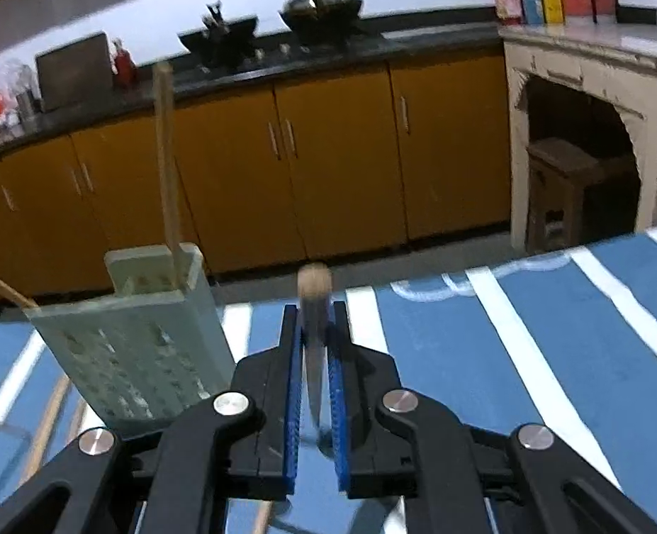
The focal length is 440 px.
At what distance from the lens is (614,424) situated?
0.881 ft

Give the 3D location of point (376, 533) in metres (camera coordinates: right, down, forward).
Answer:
(0.032, 0.175, 0.246)

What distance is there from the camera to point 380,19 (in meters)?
1.683

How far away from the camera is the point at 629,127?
0.712 m

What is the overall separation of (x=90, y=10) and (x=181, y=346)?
2048 millimetres

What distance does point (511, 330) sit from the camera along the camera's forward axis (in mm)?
385

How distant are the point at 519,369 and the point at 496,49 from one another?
4.222ft

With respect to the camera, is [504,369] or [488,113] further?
[488,113]

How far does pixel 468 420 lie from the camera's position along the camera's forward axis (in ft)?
1.022

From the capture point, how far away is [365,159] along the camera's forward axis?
1.460 metres

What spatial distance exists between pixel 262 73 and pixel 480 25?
107.5 cm

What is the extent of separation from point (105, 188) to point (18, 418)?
1.287 meters

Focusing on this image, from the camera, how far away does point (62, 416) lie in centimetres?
35.6

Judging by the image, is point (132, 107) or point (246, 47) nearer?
point (132, 107)

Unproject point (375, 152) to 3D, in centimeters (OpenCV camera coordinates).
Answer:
(16.1, -38.8, 144.8)

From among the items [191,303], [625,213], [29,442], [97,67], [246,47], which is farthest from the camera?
[97,67]

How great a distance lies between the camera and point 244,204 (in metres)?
1.524

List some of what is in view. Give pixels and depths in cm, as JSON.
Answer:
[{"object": "wooden knob", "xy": [314, 281], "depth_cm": 11.4}]
